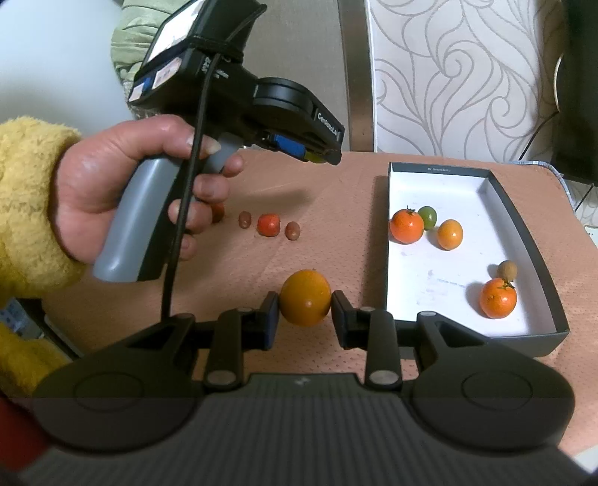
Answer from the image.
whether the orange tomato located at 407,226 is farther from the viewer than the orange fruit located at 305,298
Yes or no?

yes

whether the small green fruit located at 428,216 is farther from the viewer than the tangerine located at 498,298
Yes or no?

yes

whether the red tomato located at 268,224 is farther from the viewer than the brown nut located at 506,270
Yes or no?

yes

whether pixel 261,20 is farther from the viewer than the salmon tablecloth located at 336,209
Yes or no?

yes

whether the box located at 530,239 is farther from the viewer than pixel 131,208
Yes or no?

yes

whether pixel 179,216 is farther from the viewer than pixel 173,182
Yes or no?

no

